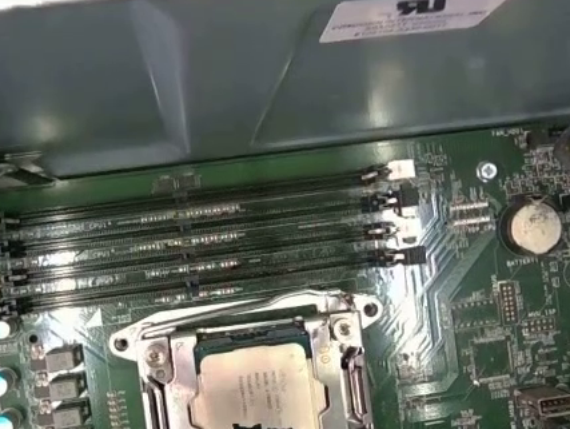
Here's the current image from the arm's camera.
How much further from the lens than the surface at <294, 111> is the surface at <183, 404>?
Answer:
4.6 cm.
How much further from the lens than the surface at <36, 169> is the surface at <458, 421>?
Answer:
2.9 cm.
Let me know the depth of the surface at <493, 405>.
Answer:
21.1 cm.
Let me know the depth of the surface at <236, 110>.
Answer:
12.9 cm.
How far is the surface at <198, 313> from me, looking through this camera?
Answer:
19.4 cm.
Judging from the image, how far is the surface at <36, 169> from the surface at <198, 313>?
Answer:
7.8 cm.
